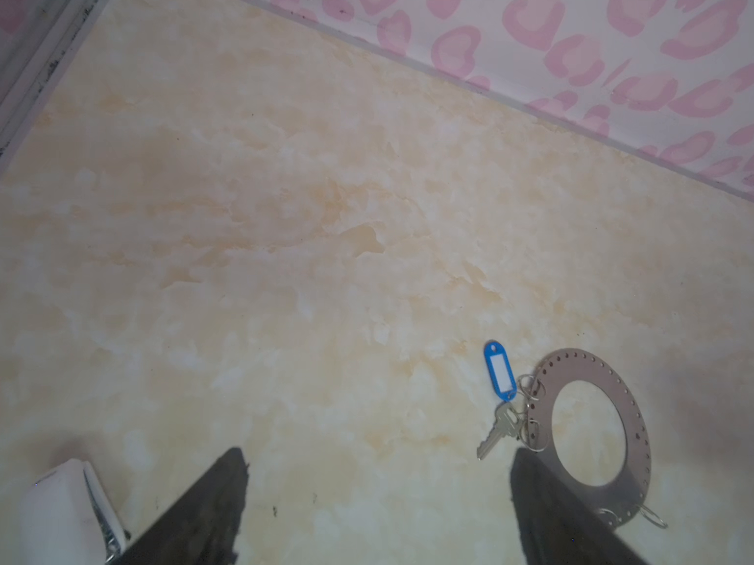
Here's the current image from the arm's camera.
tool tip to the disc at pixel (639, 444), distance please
I estimate 0.350 metres.
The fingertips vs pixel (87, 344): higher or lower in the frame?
In the frame, the fingertips appear lower than pixel (87, 344).
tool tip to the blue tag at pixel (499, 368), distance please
I estimate 0.230 metres.
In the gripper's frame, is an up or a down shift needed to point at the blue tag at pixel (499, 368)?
It's down in the gripper's frame.
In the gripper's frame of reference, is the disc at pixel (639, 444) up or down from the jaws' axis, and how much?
It's 0.186 metres down.
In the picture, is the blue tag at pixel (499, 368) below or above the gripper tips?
In the picture, the blue tag at pixel (499, 368) is above the gripper tips.
